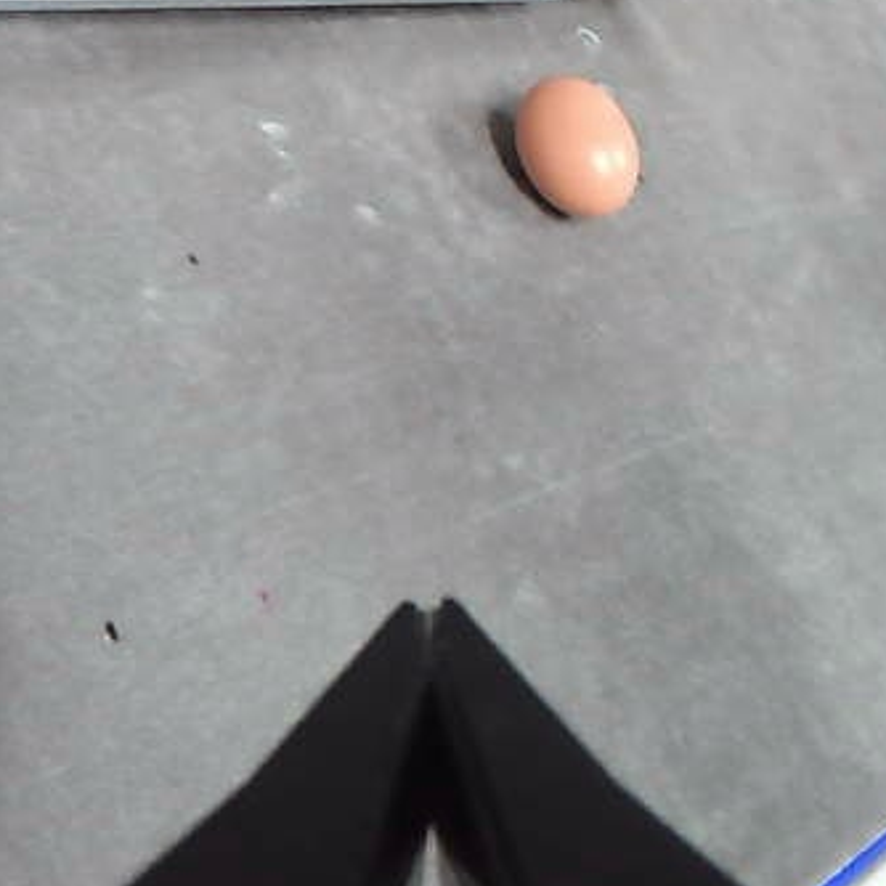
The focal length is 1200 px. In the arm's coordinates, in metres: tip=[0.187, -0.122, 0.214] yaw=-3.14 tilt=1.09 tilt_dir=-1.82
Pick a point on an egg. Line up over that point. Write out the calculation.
Egg: pixel (576, 147)
Spot straight below the gripper: below the picture
Gap right in the picture ≈ 0.132 m
Gap up in the picture ≈ 0.289 m
Picture right, in the arm's axes = (cos(yaw), sin(yaw)) = (cos(-3.14), sin(-3.14)) = (-1.000, -0.002)
Picture up, in the arm's axes = (-sin(yaw), cos(yaw)) = (0.002, -1.000)
Move = gap right × picture right + gap up × picture up = 0.132 × (-1.000, -0.002) + 0.289 × (0.002, -1.000) = (-0.131, -0.289) m
New position = tip + move = (0.187, -0.122) + (-0.131, -0.289) = (0.056, -0.411) m
Distance to move = √((-0.131)² + (-0.289)²) = 0.317 m
Lined up before the move (within 0.02 m)? 0.317 ≥ 0.02, so no
